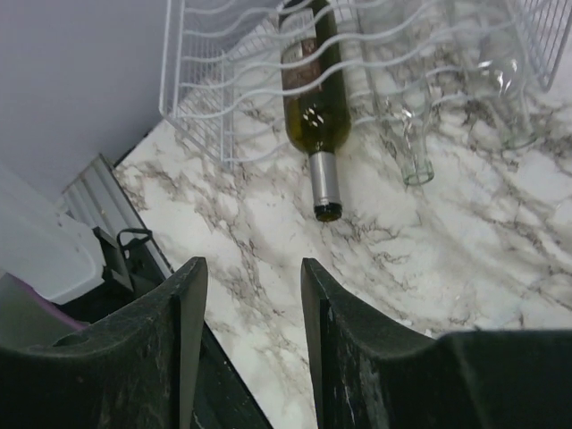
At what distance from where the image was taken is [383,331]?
78 millimetres

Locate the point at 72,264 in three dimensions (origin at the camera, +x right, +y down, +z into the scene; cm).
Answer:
(-18.4, 4.3, 32.4)

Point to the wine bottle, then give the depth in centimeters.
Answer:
(317, 98), 41.4 centimeters

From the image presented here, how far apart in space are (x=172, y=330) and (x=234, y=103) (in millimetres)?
506

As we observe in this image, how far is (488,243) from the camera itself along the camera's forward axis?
0.374 m

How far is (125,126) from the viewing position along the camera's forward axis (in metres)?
0.628

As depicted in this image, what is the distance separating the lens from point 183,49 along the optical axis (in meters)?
0.599

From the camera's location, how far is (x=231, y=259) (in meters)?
0.472

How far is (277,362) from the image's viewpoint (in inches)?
16.03

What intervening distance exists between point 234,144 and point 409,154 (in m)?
0.233

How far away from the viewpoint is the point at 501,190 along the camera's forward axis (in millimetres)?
388

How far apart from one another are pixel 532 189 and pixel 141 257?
0.460 m

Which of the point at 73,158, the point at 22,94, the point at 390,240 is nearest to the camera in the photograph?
the point at 390,240

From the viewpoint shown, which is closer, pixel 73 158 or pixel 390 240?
pixel 390 240

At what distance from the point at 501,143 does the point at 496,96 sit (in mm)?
58

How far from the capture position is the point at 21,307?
1.893 feet

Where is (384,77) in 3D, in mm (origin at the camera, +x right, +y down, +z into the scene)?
(121, -169, 483)

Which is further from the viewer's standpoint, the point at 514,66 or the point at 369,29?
the point at 369,29
